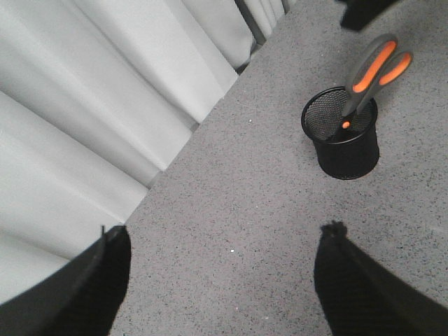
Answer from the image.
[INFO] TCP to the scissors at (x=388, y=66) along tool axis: 0.27 m
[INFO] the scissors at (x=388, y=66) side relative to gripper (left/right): Right
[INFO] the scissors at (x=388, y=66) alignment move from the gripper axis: 0.17 m to the right, 0.03 m up
